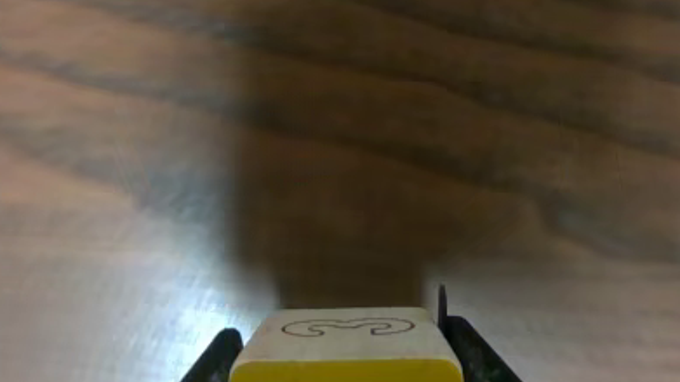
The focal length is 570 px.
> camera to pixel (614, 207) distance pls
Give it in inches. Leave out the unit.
4.4
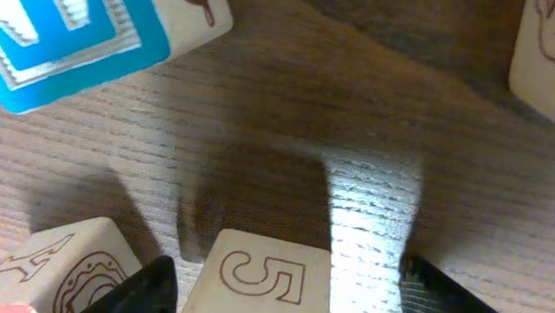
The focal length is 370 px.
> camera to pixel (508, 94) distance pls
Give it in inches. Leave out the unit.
2.8
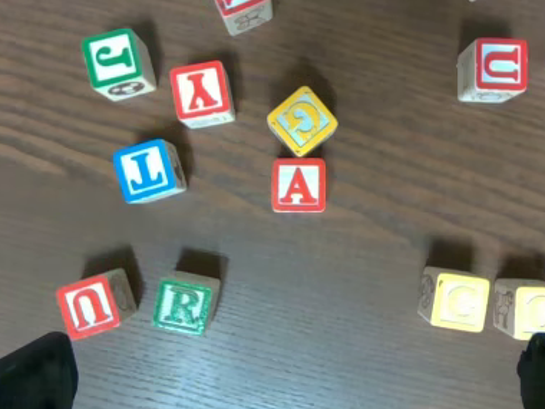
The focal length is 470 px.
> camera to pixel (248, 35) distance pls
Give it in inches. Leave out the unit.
11.5
